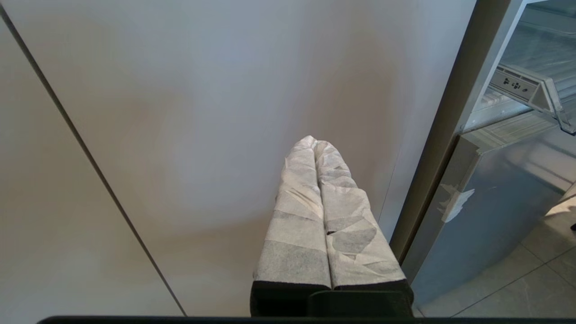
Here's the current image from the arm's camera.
Looking at this photo, is the point at (440, 24) farther from the camera than the point at (61, 63)? Reply YES or NO.
YES
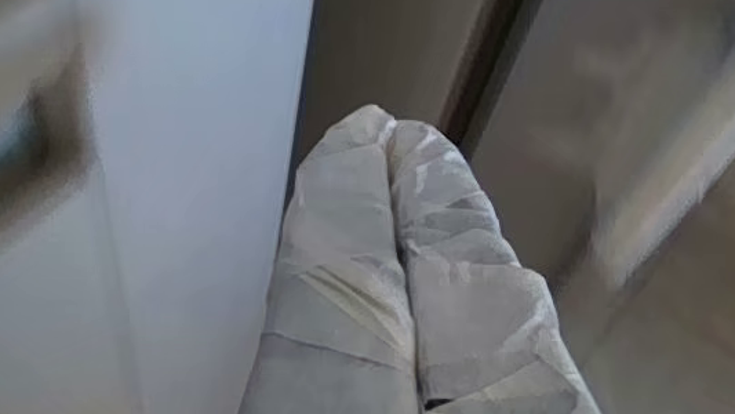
Looking at this photo, is the point at (4, 227) farther from the camera than the point at (619, 413)? Reply YES or NO.
NO
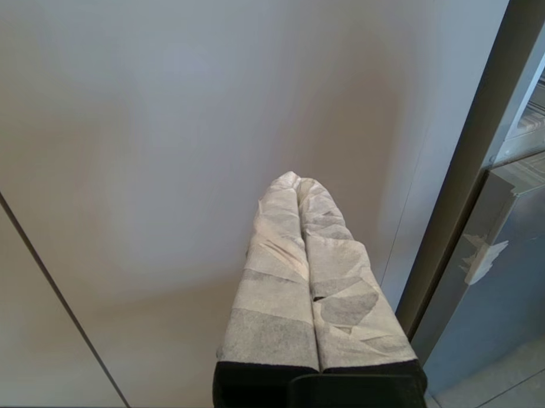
Looking at this photo, is the point at (69, 121) farther from the camera than the point at (175, 346)? Reply YES or NO.
NO
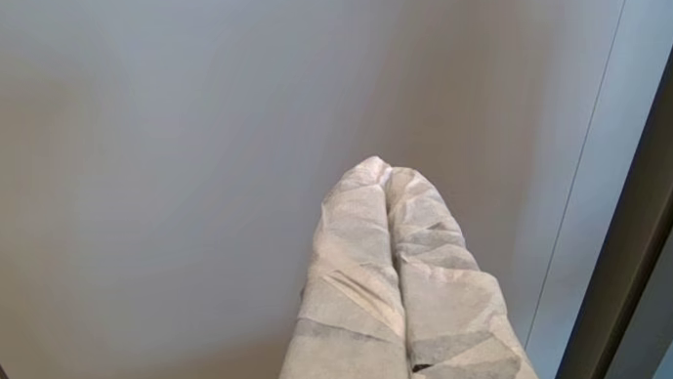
Looking at this photo, is the point at (40, 23) farther from the camera than the point at (576, 86)? Reply YES or NO.
NO
